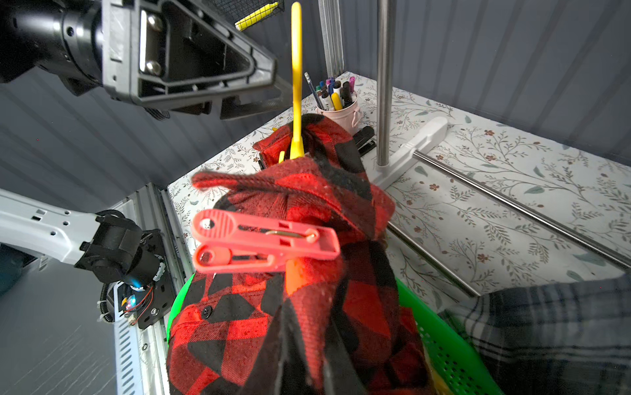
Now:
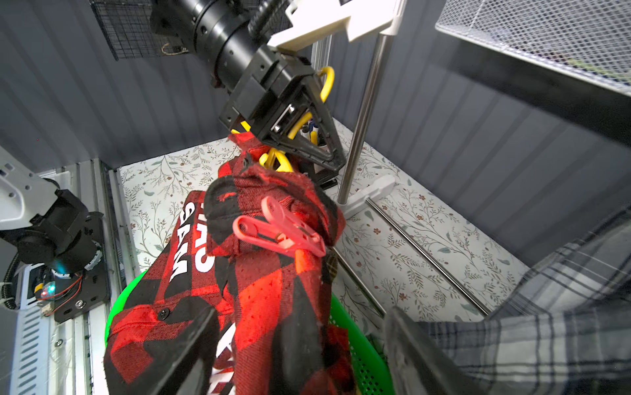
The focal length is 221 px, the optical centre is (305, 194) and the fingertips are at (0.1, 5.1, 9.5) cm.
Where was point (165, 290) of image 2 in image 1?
[209, 287]
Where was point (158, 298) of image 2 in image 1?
[203, 296]
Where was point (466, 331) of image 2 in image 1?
[595, 294]
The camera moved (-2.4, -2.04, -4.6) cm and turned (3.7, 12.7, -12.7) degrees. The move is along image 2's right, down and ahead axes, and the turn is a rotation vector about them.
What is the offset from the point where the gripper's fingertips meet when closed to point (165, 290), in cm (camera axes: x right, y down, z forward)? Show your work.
In image 1: (209, 287)
Lens distortion: small
With the camera's turn undone = (209, 287) rotated by (-3.7, -12.7, 12.7) degrees = (115, 286)
Shift in x = 115 - 165 = -50 px
Pixels from centre = 115 - 305 = -190 px
Depth = (focal length * move right - pixels from centre * move ahead) / shift = (221 * (-2.4) - (-190) * (-4.6)) / (-50) = (-530.4 - 874) / (-50) = -1404.4 / (-50) = 28.1 cm
Right of the camera ≈ -17.8 cm
Down from the camera ≈ 11.3 cm
Offset = (right, down, depth) - fingertips = (-17.8, 11.3, 28.1) - (0.1, 5.1, 9.5) = (-17.9, 6.2, 18.6) cm
If I closed now, would that point be between the fingertips? no
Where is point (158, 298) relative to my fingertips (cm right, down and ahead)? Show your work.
In image 1: (203, 296)
Lens distortion: small
With the camera's turn undone = (203, 296) rotated by (-3.7, -12.7, 12.7) degrees = (104, 296)
Shift in x = 104 - 158 = -54 px
Pixels from centre = 104 - 305 = -201 px
Depth = (focal length * move right - pixels from centre * move ahead) / shift = (221 * (-2.4) - (-201) * (-4.6)) / (-54) = (-530.4 - 924.6) / (-54) = -1455 / (-54) = 26.9 cm
Right of the camera ≈ -17.9 cm
Down from the camera ≈ 11.9 cm
Offset = (right, down, depth) - fingertips = (-17.9, 11.9, 26.9) - (0.1, 5.1, 9.5) = (-18.0, 6.8, 17.4) cm
If I closed now, would that point be between the fingertips? no
